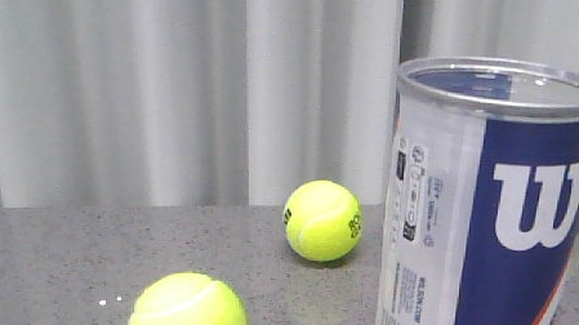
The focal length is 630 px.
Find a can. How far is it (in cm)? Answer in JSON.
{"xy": [497, 134], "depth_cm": 19.7}
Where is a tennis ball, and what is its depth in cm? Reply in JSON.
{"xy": [187, 324], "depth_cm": 35.2}
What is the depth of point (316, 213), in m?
0.506
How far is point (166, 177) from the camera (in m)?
0.616
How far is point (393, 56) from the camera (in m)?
0.604
